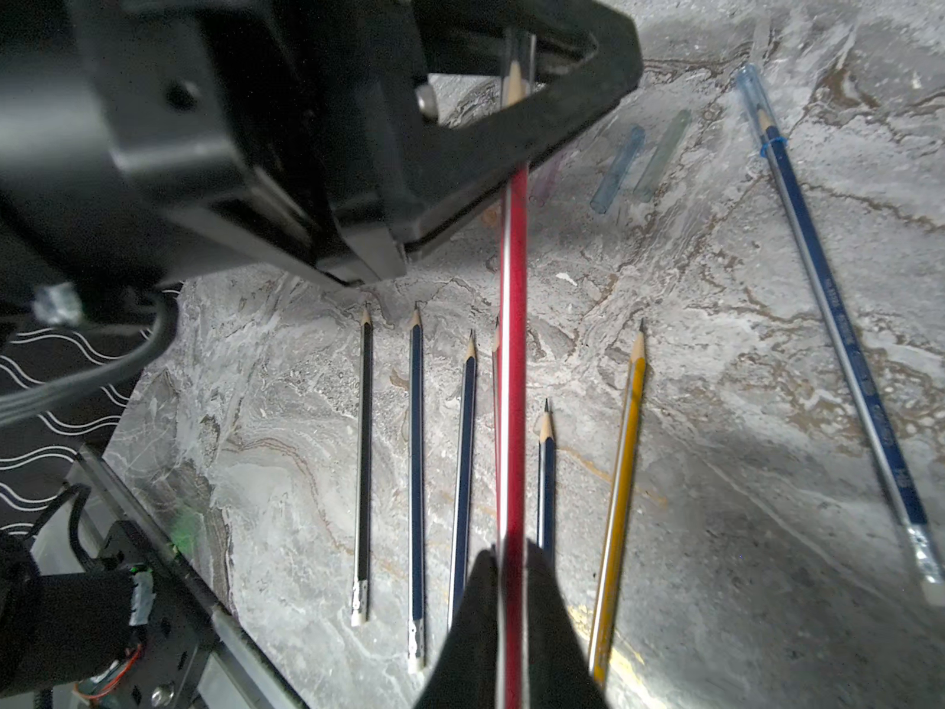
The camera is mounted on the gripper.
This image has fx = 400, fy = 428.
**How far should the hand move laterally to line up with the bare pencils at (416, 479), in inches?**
left: 2.3 inches

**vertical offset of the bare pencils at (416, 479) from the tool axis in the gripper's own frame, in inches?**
down: 2.9 inches

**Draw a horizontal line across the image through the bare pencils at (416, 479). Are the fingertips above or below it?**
below

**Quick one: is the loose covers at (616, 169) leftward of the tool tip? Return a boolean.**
false

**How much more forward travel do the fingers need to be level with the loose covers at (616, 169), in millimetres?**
approx. 181 millimetres

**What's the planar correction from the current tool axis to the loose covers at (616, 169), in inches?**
right: 2.1 inches, up: 2.8 inches

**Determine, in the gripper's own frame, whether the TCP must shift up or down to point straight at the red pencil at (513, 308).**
up

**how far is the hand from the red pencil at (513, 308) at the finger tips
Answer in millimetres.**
approx. 59 millimetres

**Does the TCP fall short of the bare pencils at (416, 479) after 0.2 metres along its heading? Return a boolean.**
false

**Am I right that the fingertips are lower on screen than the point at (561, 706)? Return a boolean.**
false

